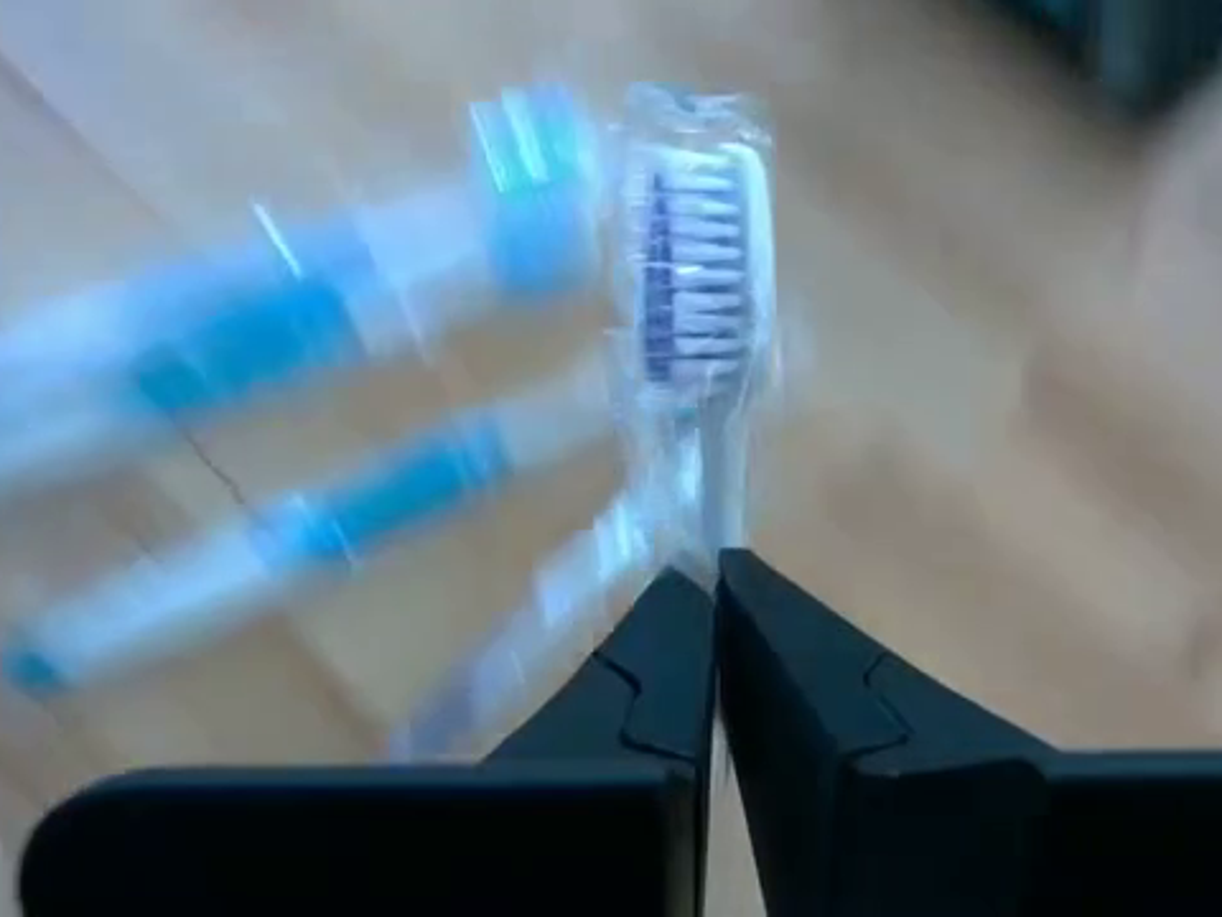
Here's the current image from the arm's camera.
1. depth of the toothbrush seen at (x=192, y=594)
Answer in a sentence.
Relative to the camera, the toothbrush seen at (x=192, y=594) sits at a depth of 0.190 m.
2. How much jaw opening does the toothbrush seen at (x=192, y=594) require? Answer in a sentence.
Side to side, the width of the toothbrush seen at (x=192, y=594) is about 0.020 m.
3. Tell me how long the toothbrush seen at (x=192, y=594) is, end to end. Answer in a sentence.
From one end to the other, the toothbrush seen at (x=192, y=594) is roughly 0.153 m.
